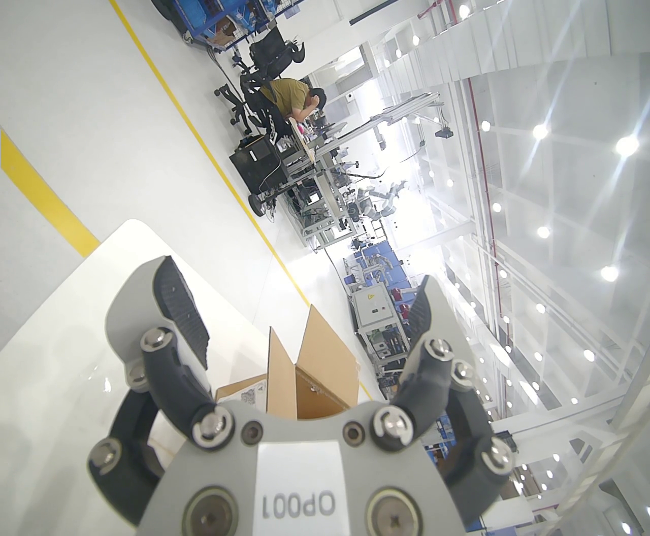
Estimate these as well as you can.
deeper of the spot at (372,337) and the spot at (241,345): the spot at (372,337)
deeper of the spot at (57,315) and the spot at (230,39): the spot at (230,39)
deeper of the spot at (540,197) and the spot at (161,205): the spot at (540,197)
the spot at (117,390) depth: 0.3 m
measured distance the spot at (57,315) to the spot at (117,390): 0.1 m
